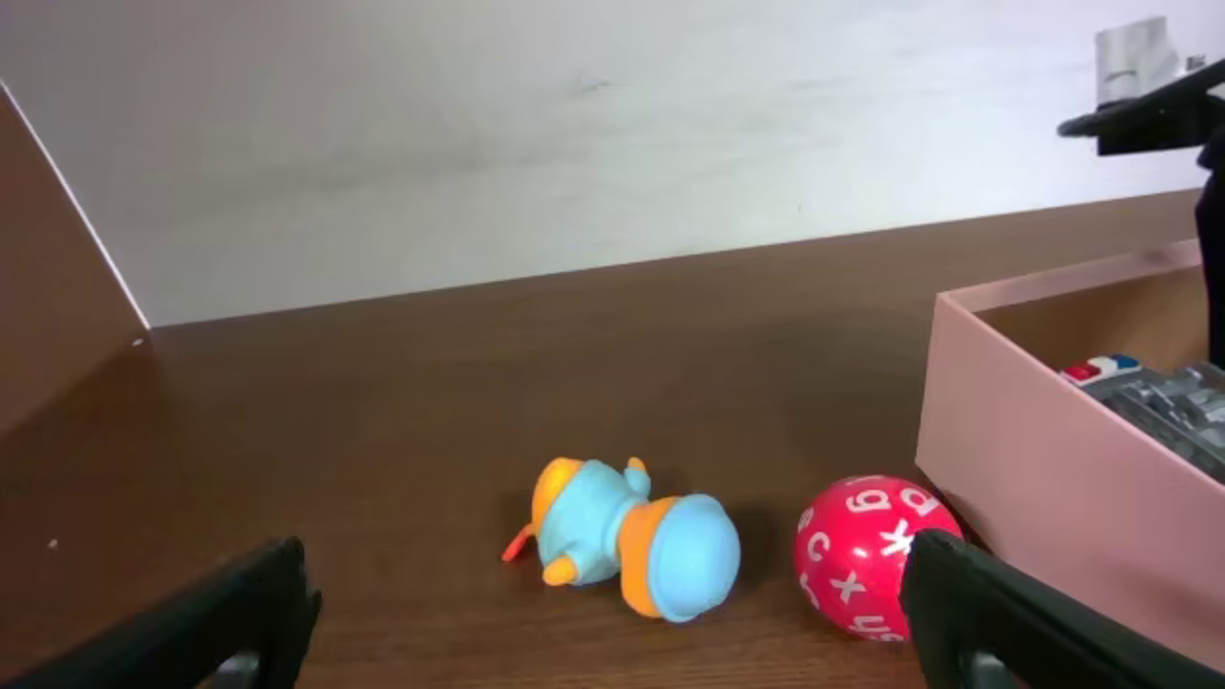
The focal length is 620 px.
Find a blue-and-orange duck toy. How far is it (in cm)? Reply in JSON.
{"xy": [665, 542], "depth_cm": 25.3}
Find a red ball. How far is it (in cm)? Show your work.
Pixel: (862, 523)
Endpoints: (832, 621), (903, 481)
Size in the image = sqrt((903 - 832)^2 + (621 - 481)^2) = 157 px
Actual size ≈ 6.2 cm
Depth = focal length * actual size / size in the image = 620 * 6.2 / 157 = 24.5 cm
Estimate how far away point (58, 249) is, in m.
0.584
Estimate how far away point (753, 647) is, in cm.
25.7
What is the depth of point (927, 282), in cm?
49.4
